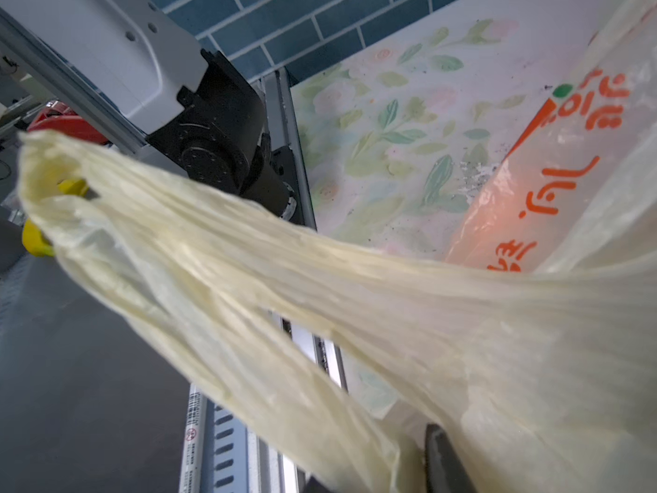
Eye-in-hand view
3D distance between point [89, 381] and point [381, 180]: 38.2 centimeters.
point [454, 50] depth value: 41.5 centimeters.
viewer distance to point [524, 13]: 39.4 centimeters.
